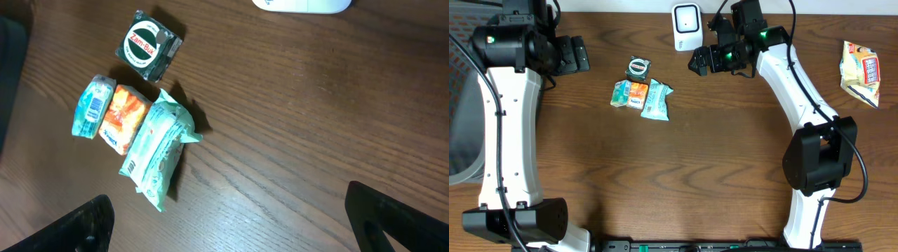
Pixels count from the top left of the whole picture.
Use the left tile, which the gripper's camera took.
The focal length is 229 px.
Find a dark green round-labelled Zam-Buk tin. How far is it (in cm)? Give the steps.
Pixel: (148, 45)
Opposite edges: (126, 34), (171, 62)
Size in the image = sqrt((171 - 126)^2 + (62 - 34)^2) = 53 px
Real size ≈ 6.6 cm
Distance = focal length * real size / size in the image = 229 * 6.6 / 53 = 28.5 cm
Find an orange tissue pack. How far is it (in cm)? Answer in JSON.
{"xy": [124, 116], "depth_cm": 27.2}
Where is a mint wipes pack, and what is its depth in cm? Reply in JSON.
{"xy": [158, 148], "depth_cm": 24.7}
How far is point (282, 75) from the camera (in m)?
0.228
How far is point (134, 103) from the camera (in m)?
0.268
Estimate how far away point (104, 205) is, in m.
0.090
